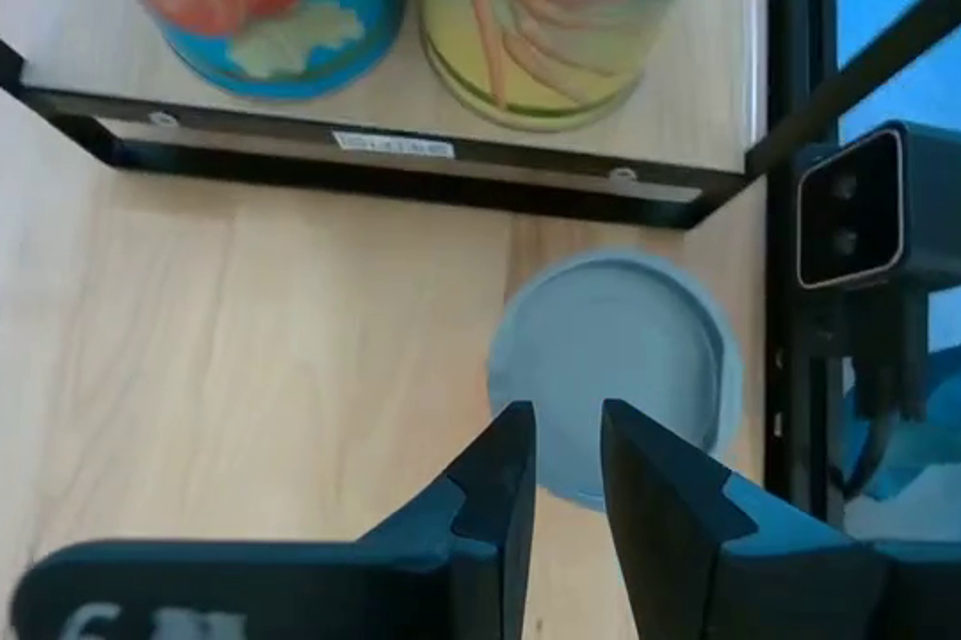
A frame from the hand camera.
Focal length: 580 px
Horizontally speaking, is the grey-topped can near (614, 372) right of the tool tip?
yes
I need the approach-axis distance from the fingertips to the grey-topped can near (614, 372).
Depth-wise, along the approach, the grey-topped can near (614, 372) lies in front of the fingers by 3.3 cm.
